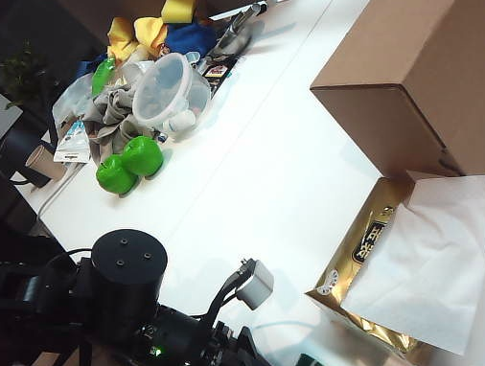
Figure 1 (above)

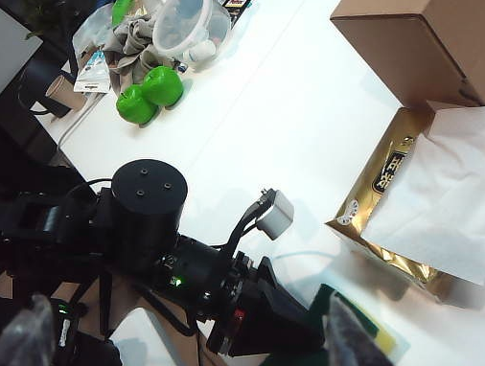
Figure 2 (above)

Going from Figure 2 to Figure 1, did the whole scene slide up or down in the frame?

Down.

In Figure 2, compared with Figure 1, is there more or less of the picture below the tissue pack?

More.

